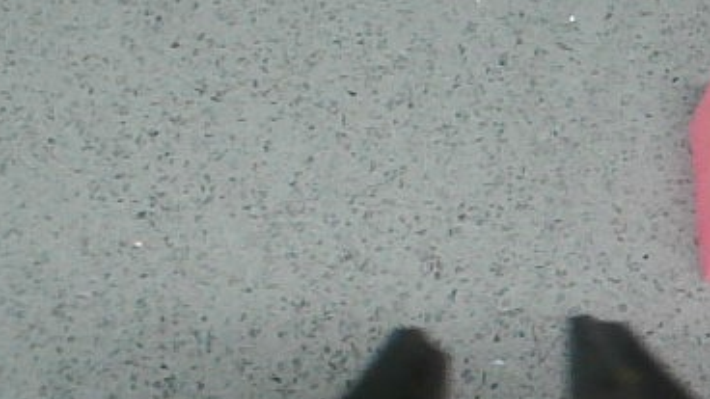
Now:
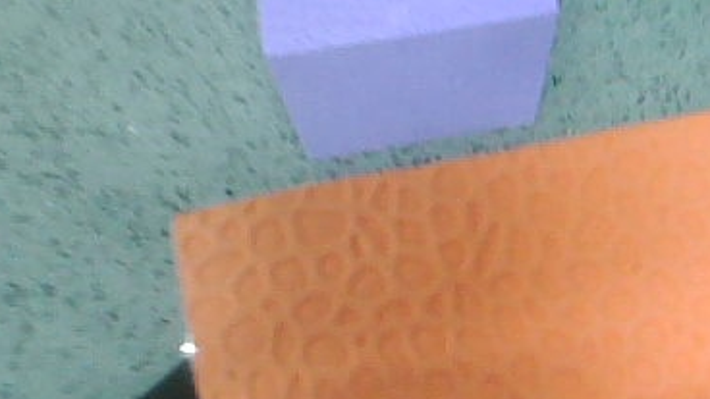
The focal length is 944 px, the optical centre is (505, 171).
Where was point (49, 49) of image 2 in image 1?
out of view
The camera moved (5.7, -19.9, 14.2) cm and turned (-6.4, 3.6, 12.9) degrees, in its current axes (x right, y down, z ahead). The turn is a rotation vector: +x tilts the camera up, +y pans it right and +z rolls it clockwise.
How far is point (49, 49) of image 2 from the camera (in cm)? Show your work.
Match in image 1: out of view, so can't triangulate
Estimated depth ≈ 24.6 cm
